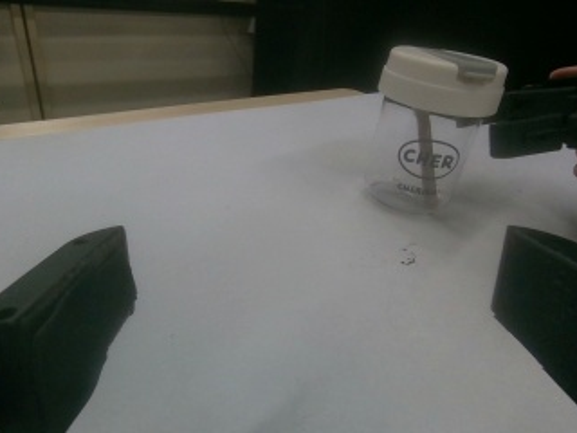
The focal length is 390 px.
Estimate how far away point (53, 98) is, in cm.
137.3
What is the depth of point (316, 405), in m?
0.162
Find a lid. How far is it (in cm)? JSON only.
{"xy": [442, 82], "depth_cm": 25.3}
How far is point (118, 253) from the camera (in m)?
0.086
